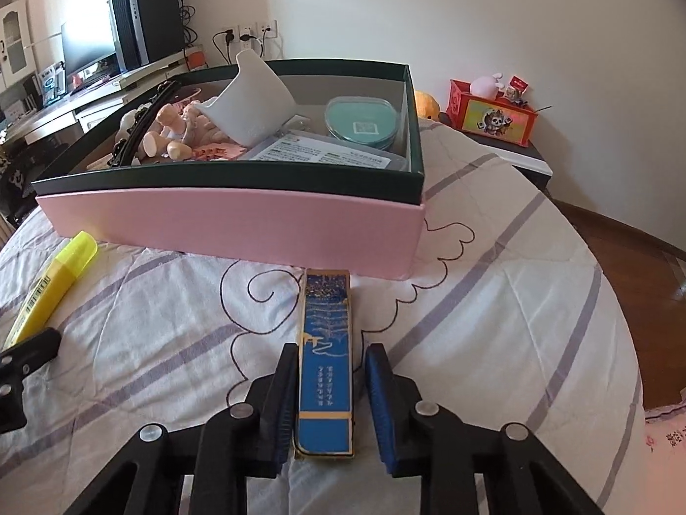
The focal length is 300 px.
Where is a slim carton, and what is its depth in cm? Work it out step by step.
Pixel: (326, 363)
Opposite edges: (299, 363), (352, 363)
Size in the image = 352 - 299 = 53 px
Real size: about 1.9 cm
Depth = focal length * real size / size in the image = 300 * 1.9 / 53 = 10.8 cm
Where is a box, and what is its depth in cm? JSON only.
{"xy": [238, 216], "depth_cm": 13.5}
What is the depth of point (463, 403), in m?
0.106
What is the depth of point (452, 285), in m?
0.143
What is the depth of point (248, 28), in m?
0.935
